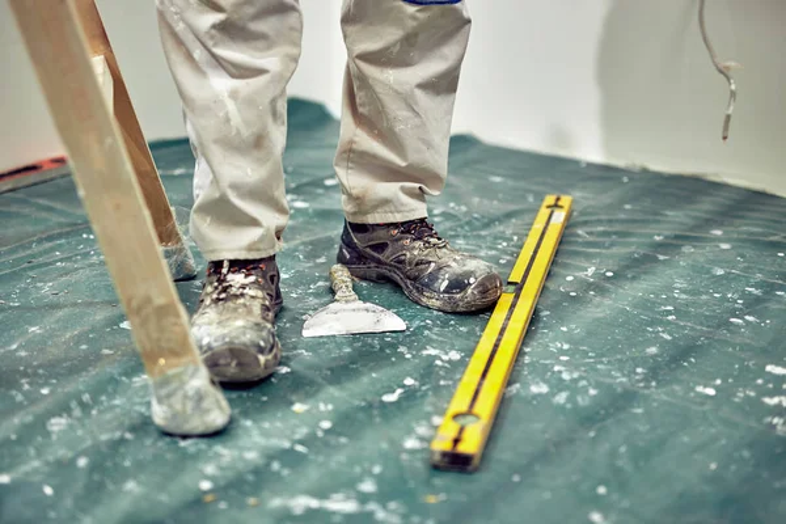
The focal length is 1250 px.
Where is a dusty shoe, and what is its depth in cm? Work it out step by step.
Location: (419, 265)
Endpoints: (341, 236), (498, 295)
Apparent size = sqrt((498 - 341)**2 + (295 - 236)**2) = 168 px
Actual size ~ 27.5 cm
Distance from the camera = focal length * actual size / apparent size = 1250 * 27.5 / 168 = 204.6 cm
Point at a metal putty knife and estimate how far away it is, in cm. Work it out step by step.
Location: (350, 312)
Endpoints: (316, 312), (405, 324)
Apparent size = sqrt((405 - 316)**2 + (324 - 312)**2) = 90 px
Actual size ~ 14.0 cm
Distance from the camera = focal length * actual size / apparent size = 1250 * 14.0 / 90 = 194.4 cm
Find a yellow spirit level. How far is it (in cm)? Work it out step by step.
Location: (499, 345)
Endpoints: (447, 468), (562, 195)
Apparent size = sqrt((562 - 447)**2 + (468 - 195)**2) = 296 px
Actual size ~ 42.6 cm
Distance from the camera = focal length * actual size / apparent size = 1250 * 42.6 / 296 = 179.9 cm
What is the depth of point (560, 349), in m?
1.88
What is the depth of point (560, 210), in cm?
243.4
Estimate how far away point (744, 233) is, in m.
2.35
